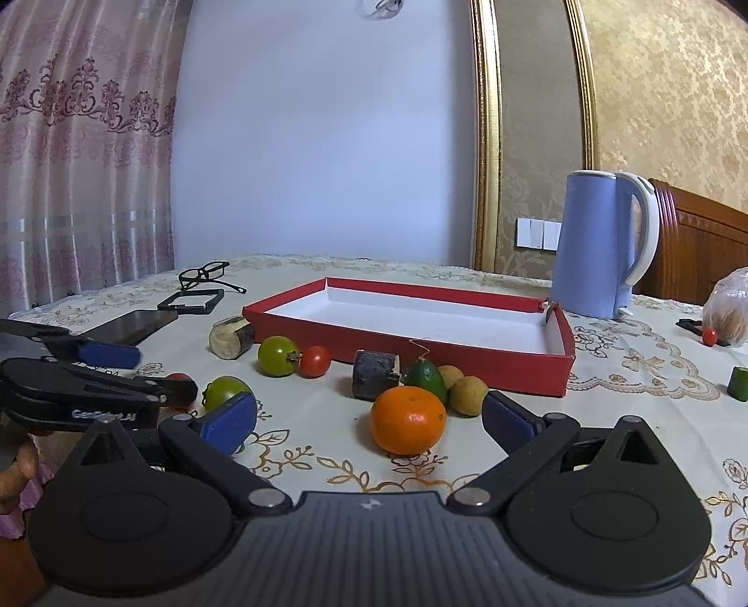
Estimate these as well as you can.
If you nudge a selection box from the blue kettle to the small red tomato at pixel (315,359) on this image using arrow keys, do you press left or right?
left
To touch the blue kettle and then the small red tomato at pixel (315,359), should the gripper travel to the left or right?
left
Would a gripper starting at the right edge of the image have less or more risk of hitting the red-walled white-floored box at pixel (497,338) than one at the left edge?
more
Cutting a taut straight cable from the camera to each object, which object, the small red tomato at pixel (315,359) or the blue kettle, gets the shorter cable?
the small red tomato
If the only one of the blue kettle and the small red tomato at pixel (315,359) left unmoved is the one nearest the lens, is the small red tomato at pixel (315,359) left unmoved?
yes
